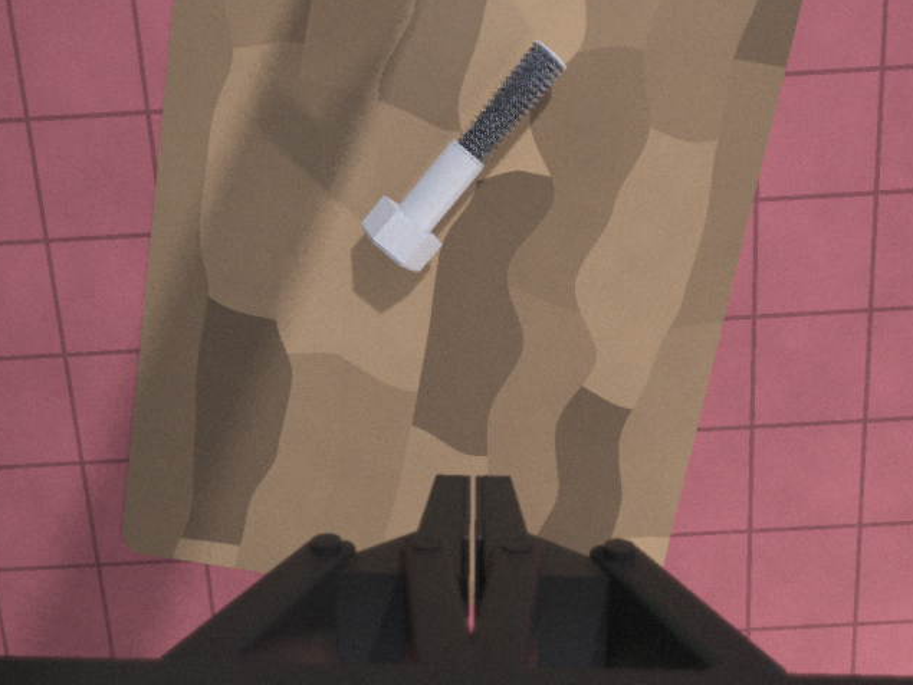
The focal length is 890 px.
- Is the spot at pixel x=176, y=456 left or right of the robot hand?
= left
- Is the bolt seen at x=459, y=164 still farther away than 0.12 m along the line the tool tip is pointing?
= Yes.
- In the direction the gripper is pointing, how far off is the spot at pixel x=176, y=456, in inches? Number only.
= 11.1
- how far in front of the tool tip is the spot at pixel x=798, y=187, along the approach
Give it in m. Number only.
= 0.292
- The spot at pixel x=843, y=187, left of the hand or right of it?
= right
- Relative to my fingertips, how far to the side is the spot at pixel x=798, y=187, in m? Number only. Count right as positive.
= 0.157
